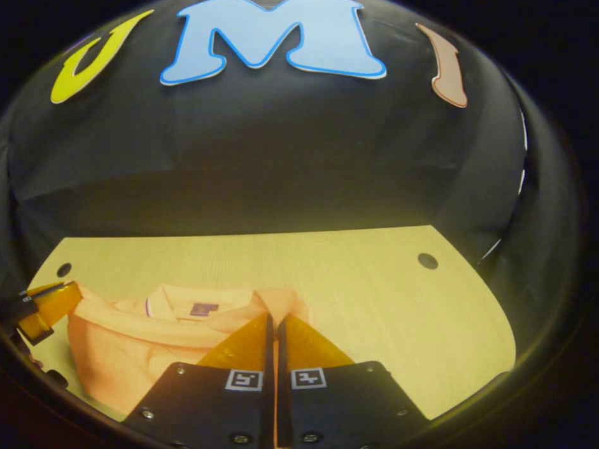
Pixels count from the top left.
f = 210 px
What's the range from the camera to the surface at (x=379, y=314)?
Roughly 10.3 inches from the viewpoint.
What's the distance to the surface at (x=409, y=175) from the camera position?
The camera is 15.0 inches from the surface at (x=409, y=175).
Need depth of the surface at (x=138, y=353) from the camera.
5.6 inches, roughly.
At what distance from the camera does the surface at (x=404, y=275) appear?
The camera is 13.2 inches from the surface at (x=404, y=275).
